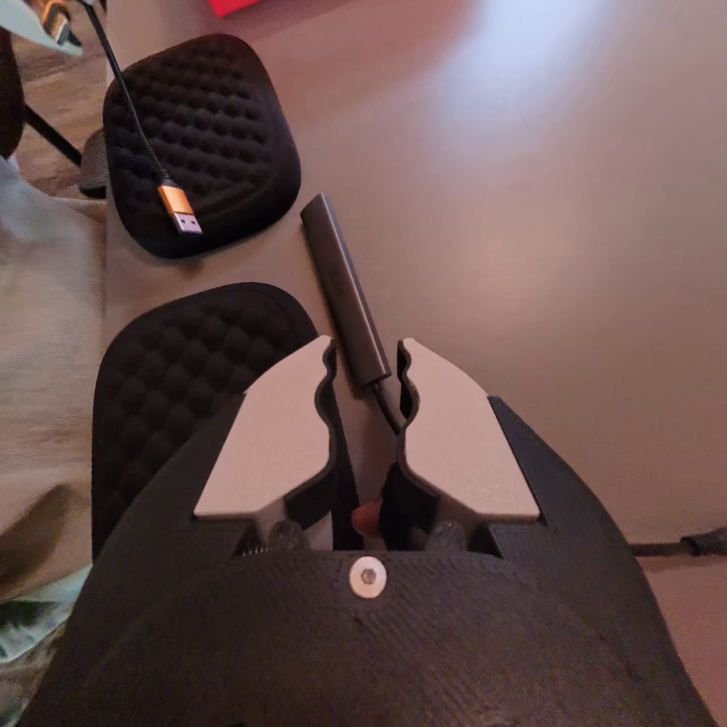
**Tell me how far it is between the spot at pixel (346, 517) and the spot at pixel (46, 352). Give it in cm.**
Estimated: 20.6 centimeters.

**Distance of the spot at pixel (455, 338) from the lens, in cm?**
Approximately 17.2 centimeters.

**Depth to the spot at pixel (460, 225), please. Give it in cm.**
Somewhere near 19.0 centimeters.

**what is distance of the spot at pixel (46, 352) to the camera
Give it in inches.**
Around 7.6 inches.

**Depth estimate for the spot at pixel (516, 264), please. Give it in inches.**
It's about 7.0 inches away.

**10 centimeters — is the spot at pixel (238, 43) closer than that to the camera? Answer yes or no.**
no

